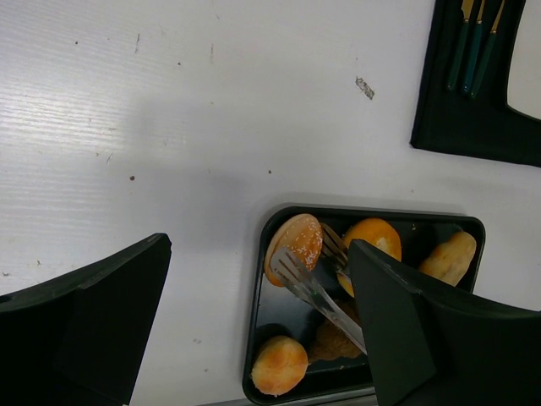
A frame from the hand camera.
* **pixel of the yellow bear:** not in the image
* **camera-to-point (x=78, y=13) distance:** 26.1 cm
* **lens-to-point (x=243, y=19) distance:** 30.8 cm
